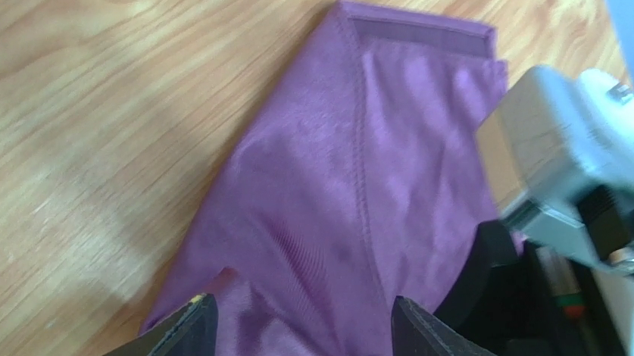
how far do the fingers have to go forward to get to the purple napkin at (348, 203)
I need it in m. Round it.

Around 0.09 metres to go.

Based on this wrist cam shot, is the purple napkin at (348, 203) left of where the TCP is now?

no

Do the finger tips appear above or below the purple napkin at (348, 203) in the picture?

In the picture, the finger tips are below the purple napkin at (348, 203).

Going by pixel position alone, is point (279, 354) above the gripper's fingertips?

No.

